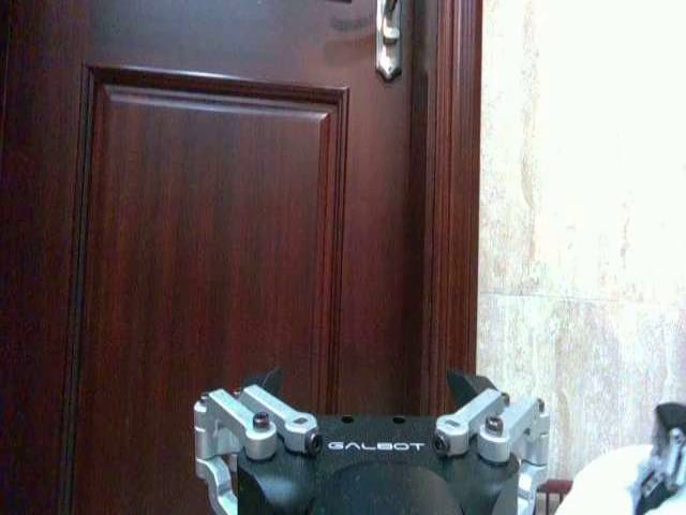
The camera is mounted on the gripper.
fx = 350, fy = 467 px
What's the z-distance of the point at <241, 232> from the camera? approx. 591 millimeters
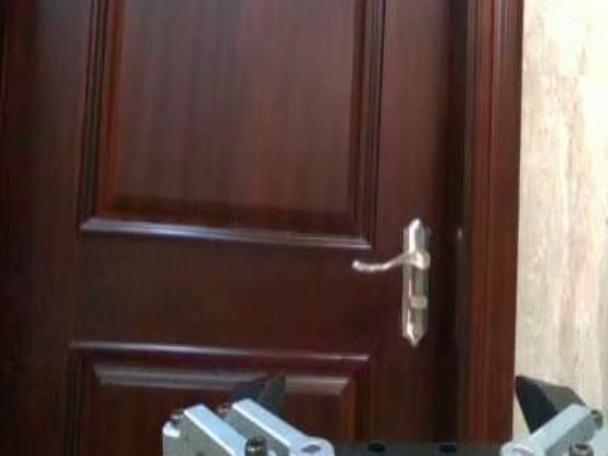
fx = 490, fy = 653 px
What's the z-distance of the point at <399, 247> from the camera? approx. 763 millimeters
